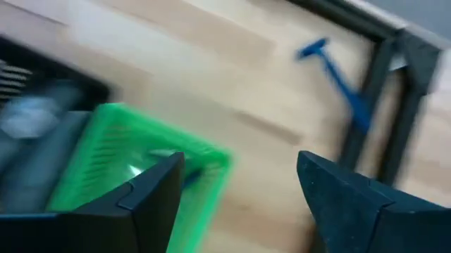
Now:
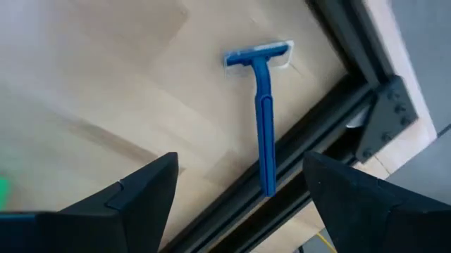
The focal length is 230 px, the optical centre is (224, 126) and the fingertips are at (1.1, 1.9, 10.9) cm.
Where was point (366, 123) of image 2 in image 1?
[409, 62]
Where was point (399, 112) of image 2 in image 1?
[421, 48]
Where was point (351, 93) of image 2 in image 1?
[381, 49]
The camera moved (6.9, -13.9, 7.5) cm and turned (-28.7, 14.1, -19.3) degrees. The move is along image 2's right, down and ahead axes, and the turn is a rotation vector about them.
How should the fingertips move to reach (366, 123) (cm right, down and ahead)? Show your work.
In image 1: (409, 62)
Lens distortion: small
Without the rotation = (409, 62) rotated by (28.7, -14.1, 19.3) degrees = (387, 1)
Shift in y = 1 - 123 = -122 px
Pixels from centre = 1 - 126 = -125 px
Depth = (focal length * move down - pixels from centre * move ahead) / shift = (230 * (-13.9) - (-125) * 7.5) / (-122) = (-3197 - (-937.5)) / (-122) = -2259.5 / (-122) = 18.5 cm
Right of the camera = (x - centre x) * depth / focal length = (366 - 224) * 18.5 / 230 = 11.4 cm
Down from the camera = (y - centre y) * depth / focal length = (123 - 126) * 18.5 / 230 = -0.2 cm
Offset = (right, down, depth) - fingertips = (11.4, -0.2, 18.5) - (1.1, 1.9, 10.9) = (10.3, -2.1, 7.6) cm
Between the fingers? no
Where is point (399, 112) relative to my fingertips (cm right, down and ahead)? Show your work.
In image 1: (421, 48)
Lens distortion: small
Without the rotation = (421, 48) rotated by (28.7, -14.1, 19.3) degrees = (405, -9)
Shift in y = -9 - 112 = -121 px
Pixels from centre = -9 - 126 = -135 px
Depth = (focal length * move down - pixels from centre * move ahead) / shift = (230 * (-13.9) - (-135) * 7.5) / (-121) = (-3197 - (-1012.5)) / (-121) = -2184.5 / (-121) = 18.1 cm
Right of the camera = (x - centre x) * depth / focal length = (399 - 224) * 18.1 / 230 = 13.8 cm
Down from the camera = (y - centre y) * depth / focal length = (112 - 126) * 18.1 / 230 = -1.1 cm
Offset = (right, down, depth) - fingertips = (13.8, -1.1, 18.1) - (1.1, 1.9, 10.9) = (12.7, -3.0, 7.2) cm
Between the fingers? no
